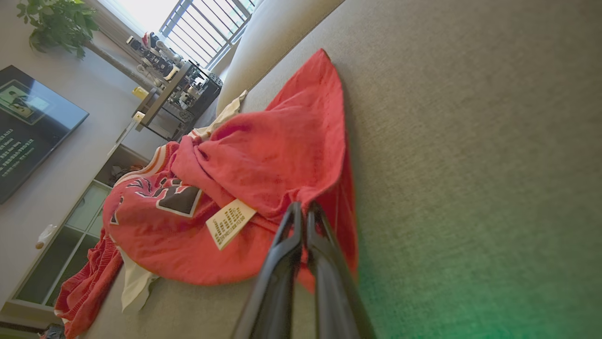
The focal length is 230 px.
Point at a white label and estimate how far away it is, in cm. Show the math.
Position in the image: (228, 220)
Edges: (212, 236), (245, 204)
Span in pixels = √((245 − 212)² + (236 − 204)²) = 46 px
Actual span ≈ 2.7 cm
Depth = focal length × actual span / span in pixels = 230 × 2.7 / 46 = 13.5 cm
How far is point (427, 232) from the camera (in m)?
0.09
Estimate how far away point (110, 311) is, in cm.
27.3
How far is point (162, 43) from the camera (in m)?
2.51
